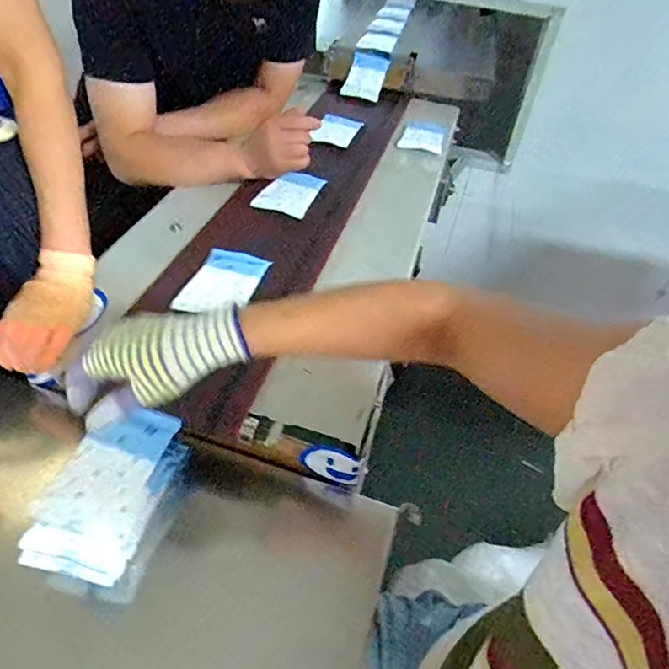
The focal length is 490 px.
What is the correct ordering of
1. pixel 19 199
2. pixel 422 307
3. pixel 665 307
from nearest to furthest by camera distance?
pixel 422 307
pixel 19 199
pixel 665 307

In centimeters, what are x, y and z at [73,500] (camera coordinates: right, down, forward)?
(-24.4, 15.5, 46.1)

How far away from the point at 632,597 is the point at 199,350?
1.066 ft

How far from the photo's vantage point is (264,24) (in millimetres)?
840

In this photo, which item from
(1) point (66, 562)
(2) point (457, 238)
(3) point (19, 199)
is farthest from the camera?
(2) point (457, 238)

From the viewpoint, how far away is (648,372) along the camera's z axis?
0.762ft

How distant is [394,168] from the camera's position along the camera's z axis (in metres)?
1.069

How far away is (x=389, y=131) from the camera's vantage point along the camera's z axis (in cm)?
117.3

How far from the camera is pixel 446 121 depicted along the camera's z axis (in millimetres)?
1211

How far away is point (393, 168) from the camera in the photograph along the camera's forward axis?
1.072 meters

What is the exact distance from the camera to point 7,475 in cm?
65.4

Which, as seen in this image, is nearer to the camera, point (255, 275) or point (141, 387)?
point (141, 387)

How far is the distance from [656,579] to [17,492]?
2.395ft

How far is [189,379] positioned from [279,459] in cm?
20.3

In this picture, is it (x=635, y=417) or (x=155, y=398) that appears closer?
(x=635, y=417)

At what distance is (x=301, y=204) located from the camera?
795 millimetres

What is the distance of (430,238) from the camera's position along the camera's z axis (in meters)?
1.319

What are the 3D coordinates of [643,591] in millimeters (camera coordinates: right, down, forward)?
(142, 119, 227)

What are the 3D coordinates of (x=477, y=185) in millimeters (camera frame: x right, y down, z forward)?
(387, -403, 1335)

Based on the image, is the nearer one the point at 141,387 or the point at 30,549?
the point at 141,387

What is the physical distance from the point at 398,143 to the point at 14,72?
2.379 feet

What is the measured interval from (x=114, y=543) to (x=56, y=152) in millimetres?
439

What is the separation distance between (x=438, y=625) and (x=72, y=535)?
1.250 feet
